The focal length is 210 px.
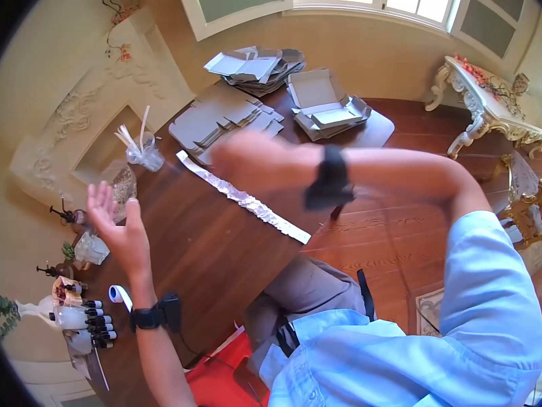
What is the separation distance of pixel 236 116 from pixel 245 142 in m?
0.317

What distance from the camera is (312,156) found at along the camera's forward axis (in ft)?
0.808

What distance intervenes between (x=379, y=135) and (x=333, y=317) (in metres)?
0.466

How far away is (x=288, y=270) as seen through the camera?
1.610 ft

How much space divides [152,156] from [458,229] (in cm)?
65.9

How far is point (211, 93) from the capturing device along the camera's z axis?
1.921ft

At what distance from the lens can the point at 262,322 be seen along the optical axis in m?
0.493

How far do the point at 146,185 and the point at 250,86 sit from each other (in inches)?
16.73

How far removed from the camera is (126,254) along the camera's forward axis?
238mm

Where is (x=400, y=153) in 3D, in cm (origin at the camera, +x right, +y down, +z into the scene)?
(15.5, -6.0, 21.0)

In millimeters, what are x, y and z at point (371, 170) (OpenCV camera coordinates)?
(114, -38, 217)

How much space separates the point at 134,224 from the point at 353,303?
18.98 inches

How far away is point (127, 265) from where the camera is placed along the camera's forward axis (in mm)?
239

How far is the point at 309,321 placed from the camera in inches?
16.39

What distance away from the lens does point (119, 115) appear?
0.937 m

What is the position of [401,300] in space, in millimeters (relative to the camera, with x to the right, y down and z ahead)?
(759, 584, 963)

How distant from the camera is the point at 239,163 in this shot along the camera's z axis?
0.262 metres

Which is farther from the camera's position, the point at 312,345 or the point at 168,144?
the point at 168,144

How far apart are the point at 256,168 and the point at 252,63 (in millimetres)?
522
